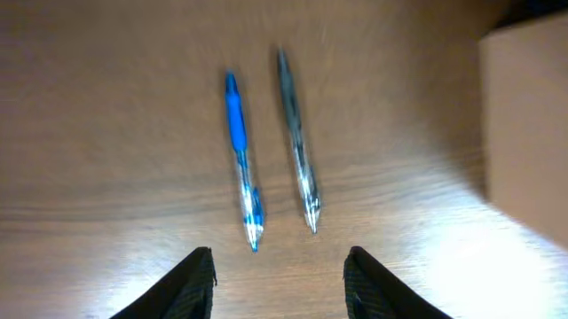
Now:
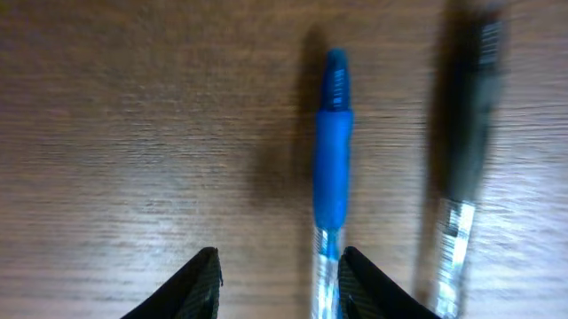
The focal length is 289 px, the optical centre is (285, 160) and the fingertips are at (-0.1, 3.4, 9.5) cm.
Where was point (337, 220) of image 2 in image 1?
[243, 145]
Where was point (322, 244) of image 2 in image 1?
[238, 158]
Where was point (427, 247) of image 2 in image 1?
[290, 163]
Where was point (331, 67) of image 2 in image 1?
[228, 78]
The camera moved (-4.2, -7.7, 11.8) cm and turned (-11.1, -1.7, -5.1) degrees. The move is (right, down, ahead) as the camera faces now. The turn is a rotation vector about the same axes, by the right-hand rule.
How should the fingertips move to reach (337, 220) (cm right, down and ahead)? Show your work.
In image 1: (243, 145)
Lens distortion: small
Without the rotation = (243, 145) rotated by (11.1, 1.7, 5.1) degrees = (255, 84)
Parallax in y = 84 − 220 = -136 px
Pixels from centre = 84 − 160 = -76 px
Depth = (focal length × move down − pixels from centre × move ahead) ÷ parallax = (289 × (-7.7) − (-76) × 11.8) ÷ (-136) = (-2225.3 − (-896.8)) ÷ (-136) = -1328.5 ÷ (-136) = 9.8 cm
Right of the camera = (x − centre x) × depth ÷ focal length = (337 − 285) × 9.8 ÷ 289 = 1.8 cm
Down from the camera = (y − centre y) × depth ÷ focal length = (220 − 160) × 9.8 ÷ 289 = 2.0 cm
Offset = (right, down, depth) − fingertips = (1.8, 2.0, 9.8) − (-0.1, 3.4, 9.5) = (1.9, -1.4, 0.3) cm
Is that point where the fingertips would close? maybe
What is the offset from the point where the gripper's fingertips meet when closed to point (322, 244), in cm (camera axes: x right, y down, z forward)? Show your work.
In image 1: (238, 158)
Lens distortion: small
Without the rotation = (238, 158) rotated by (11.1, 1.7, 5.1) degrees = (249, 98)
Parallax in y = 98 − 244 = -146 px
Pixels from centre = 98 − 160 = -62 px
Depth = (focal length × move down − pixels from centre × move ahead) ÷ parallax = (289 × (-7.7) − (-62) × 11.8) ÷ (-146) = (-2225.3 − (-731.6)) ÷ (-146) = -1493.7 ÷ (-146) = 10.2 cm
Right of the camera = (x − centre x) × depth ÷ focal length = (322 − 285) × 10.2 ÷ 289 = 1.3 cm
Down from the camera = (y − centre y) × depth ÷ focal length = (244 − 160) × 10.2 ÷ 289 = 3.0 cm
Offset = (right, down, depth) − fingertips = (1.3, 3.0, 10.2) − (-0.1, 3.4, 9.5) = (1.4, -0.4, 0.7) cm
Is that point where the fingertips would close? maybe
